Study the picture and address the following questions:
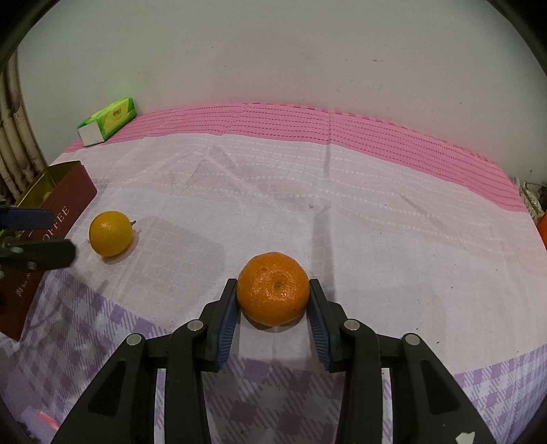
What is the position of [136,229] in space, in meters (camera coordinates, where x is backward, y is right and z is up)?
(-0.156, -0.118, 0.002)

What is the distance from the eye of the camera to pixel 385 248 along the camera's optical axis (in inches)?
5.58

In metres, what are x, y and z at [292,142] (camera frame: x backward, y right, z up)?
(-0.243, 0.025, 0.110)

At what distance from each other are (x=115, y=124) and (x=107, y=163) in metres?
0.186

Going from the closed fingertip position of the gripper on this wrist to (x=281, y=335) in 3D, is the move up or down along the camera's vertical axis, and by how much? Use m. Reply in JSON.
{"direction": "down", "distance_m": 0.021}

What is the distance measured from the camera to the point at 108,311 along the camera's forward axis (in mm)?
108

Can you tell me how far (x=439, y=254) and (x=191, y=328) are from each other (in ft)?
0.612

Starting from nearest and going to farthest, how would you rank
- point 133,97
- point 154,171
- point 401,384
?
point 401,384 → point 154,171 → point 133,97

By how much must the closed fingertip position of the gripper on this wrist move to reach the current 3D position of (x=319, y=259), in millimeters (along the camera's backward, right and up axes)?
(-6, 30, 18)

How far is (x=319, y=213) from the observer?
16.3 cm

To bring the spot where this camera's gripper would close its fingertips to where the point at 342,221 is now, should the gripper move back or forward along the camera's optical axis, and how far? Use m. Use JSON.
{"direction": "forward", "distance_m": 0.029}

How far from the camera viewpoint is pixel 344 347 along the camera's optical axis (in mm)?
68

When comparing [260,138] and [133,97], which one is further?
[133,97]

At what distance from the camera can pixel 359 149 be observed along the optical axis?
0.238 metres

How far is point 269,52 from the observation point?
0.869ft

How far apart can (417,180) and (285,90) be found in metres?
0.271

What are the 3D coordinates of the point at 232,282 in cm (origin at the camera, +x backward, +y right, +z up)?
(-11.0, -2.1, -2.8)

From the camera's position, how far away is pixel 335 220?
0.157 metres

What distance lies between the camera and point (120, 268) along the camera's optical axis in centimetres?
13.2

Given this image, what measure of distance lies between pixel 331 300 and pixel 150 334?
11.4 cm

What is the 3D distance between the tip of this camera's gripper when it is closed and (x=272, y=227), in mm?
47

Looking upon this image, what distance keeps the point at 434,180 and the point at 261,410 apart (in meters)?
0.294

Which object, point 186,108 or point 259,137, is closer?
point 259,137

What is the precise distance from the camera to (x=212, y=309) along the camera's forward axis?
0.090 metres

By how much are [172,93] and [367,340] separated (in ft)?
1.666

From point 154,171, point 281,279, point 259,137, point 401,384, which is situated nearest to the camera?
point 401,384

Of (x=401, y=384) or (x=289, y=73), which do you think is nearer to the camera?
(x=401, y=384)
